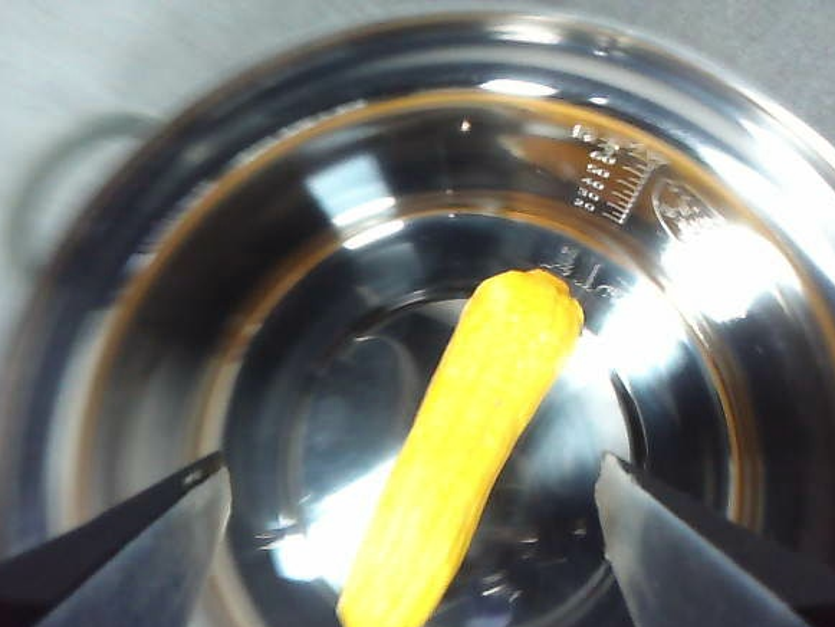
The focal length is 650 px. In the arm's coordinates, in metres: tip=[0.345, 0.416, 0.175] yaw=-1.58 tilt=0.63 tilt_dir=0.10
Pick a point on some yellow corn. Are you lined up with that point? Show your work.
Yellow corn: pixel (463, 453)
Going straight down, the gripper lands at: (429, 482)
Gap right in the picture ~ 0.011 m
Gap up in the picture ~ 0.009 m
Picture right, in the arm's axes = (cos(yaw), sin(yaw)) = (cos(-1.58), sin(-1.58)) = (-0.009, -1.000)
Picture up, in the arm's axes = (-sin(yaw), cos(yaw)) = (1.000, -0.009)
Move = gap right * picture right + gap up * picture up = 0.011 * (-0.009, -1.000) + 0.009 * (1.000, -0.009) = (0.009, -0.011) m
Goal = tip + move = (0.345, 0.416) + (0.009, -0.011) = (0.354, 0.405) m
Distance to move = sqrt(0.009**2 + (-0.011)**2) = 0.014 m
Lined up (within 0.02 m)? 0.014 < 0.02, so yes
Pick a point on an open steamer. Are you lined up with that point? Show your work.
Open steamer: pixel (117, 361)
Going straight down, the gripper lands at: (429, 482)
Gap right in the picture ~ -0.089 m
Gap up in the picture ~ 0.033 m
Picture right, in the arm's axes = (cos(yaw), sin(yaw)) = (cos(-1.58), sin(-1.58)) = (-0.009, -1.000)
Picture up, in the arm's axes = (-sin(yaw), cos(yaw)) = (1.000, -0.009)
Move = gap right * picture right + gap up * picture up = -0.089 * (-0.009, -1.000) + 0.033 * (1.000, -0.009) = (0.034, 0.089) m
Goal = tip + move = (0.345, 0.416) + (0.034, 0.089) = (0.379, 0.505) m
Distance to move = sqrt(0.034**2 + 0.089**2) = 0.095 m
Lined up (within 0.02 m)? 0.095 >= 0.02, so no
